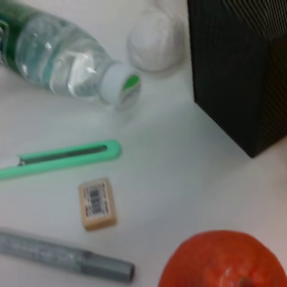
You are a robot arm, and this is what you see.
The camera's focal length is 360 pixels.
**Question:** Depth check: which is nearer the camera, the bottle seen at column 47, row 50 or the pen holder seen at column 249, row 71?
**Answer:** the pen holder

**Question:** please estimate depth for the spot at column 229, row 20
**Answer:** roughly 19.2 cm

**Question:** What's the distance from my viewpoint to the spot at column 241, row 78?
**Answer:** roughly 21.6 cm

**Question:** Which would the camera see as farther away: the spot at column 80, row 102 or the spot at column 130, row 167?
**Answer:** the spot at column 80, row 102

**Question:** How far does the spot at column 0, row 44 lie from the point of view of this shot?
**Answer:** roughly 30.4 cm

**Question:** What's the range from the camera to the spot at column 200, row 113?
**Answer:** roughly 29.2 cm

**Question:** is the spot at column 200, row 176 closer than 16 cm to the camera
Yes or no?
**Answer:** no

